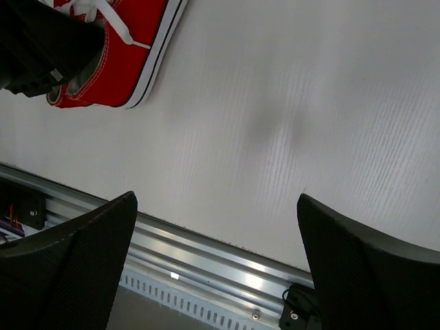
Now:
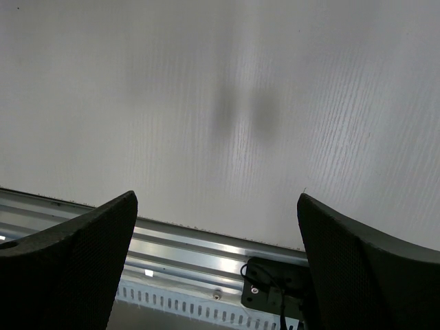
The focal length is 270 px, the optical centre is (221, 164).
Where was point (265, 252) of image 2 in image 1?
[307, 280]
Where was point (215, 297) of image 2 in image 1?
[254, 316]
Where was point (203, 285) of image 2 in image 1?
[243, 303]
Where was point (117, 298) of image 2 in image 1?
[160, 302]
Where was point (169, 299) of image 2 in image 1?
[209, 311]
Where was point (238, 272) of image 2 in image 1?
[279, 296]
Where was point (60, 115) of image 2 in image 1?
[135, 133]
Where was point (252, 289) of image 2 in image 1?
[292, 315]
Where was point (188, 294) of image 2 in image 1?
[228, 309]
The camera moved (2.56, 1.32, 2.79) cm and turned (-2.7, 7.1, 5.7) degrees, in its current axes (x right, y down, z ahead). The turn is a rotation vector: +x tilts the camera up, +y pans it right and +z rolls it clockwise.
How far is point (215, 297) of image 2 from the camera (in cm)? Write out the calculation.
Same point in image 1: (254, 316)
Lens distortion: small
Without the rotation = (254, 316) rotated by (2.7, -7.1, -5.7) degrees = (234, 296)
Shift in x = 234 - 215 = 19 px
Pixels from centre = 234 - 221 = 13 px
Depth = (focal length × move right - pixels from centre × move ahead) / shift = (270 × 2.56 - 13 × 2.79) / 19 = (691.2 - 36.27) / 19 = 654.93 / 19 = 34.5 cm
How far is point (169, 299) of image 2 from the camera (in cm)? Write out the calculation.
Same point in image 1: (209, 311)
Lens distortion: small
Without the rotation = (209, 311) rotated by (2.7, -7.1, -5.7) degrees = (190, 298)
Shift in x = 190 - 169 = 21 px
Pixels from centre = 190 - 221 = -31 px
Depth = (focal length × move right - pixels from centre × move ahead) / shift = (270 × 2.56 - (-31) × 2.79) / 21 = (691.2 - (-86.49)) / 21 = 777.69 / 21 = 37.0 cm
